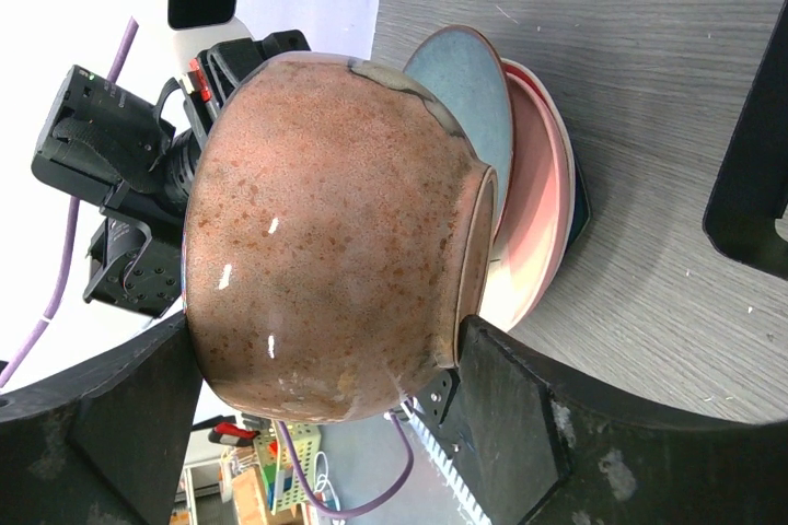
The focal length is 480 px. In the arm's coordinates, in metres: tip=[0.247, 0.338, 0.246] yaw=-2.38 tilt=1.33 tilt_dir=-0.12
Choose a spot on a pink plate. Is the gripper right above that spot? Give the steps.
Pink plate: pixel (531, 240)
Going straight down, the gripper lands at: (768, 293)
Offset right in the picture ≈ -0.104 m
Offset up in the picture ≈ 0.027 m
Picture right, in the arm's axes = (cos(yaw), sin(yaw)) = (cos(-2.38), sin(-2.38)) = (-0.724, -0.690)
Picture up, in the arm's axes = (-sin(yaw), cos(yaw)) = (0.690, -0.724)
Move = offset right × picture right + offset up × picture up = -0.104 × (-0.724, -0.690) + 0.027 × (0.690, -0.724) = (0.094, 0.052) m
Goal = tip + move = (0.247, 0.338) + (0.094, 0.052) = (0.341, 0.390) m
Length of the move = √(0.094² + 0.052²) = 0.107 m
Lined up (within 0.02 m)? 0.107 ≥ 0.02, so no
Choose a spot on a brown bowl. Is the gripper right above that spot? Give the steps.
Brown bowl: pixel (344, 205)
Going straight down, the gripper lands at: (768, 293)
Offset right in the picture ≈ 0.036 m (measured in the arm's xy plane; from this camera angle, the point appears left of the landing spot)
Offset up in the picture ≈ 0.032 m
Picture right, in the arm's axes = (cos(yaw), sin(yaw)) = (cos(-2.38), sin(-2.38)) = (-0.724, -0.690)
Picture up, in the arm's axes = (-sin(yaw), cos(yaw)) = (0.690, -0.724)
Move = offset right × picture right + offset up × picture up = 0.036 × (-0.724, -0.690) + 0.032 × (0.690, -0.724) = (-0.004, -0.048) m
Goal = tip + move = (0.247, 0.338) + (-0.004, -0.048) = (0.243, 0.290) m
Length of the move = √((-0.004)² + (-0.048)²) = 0.048 m
Lined up (within 0.02 m)? 0.048 ≥ 0.02, so no
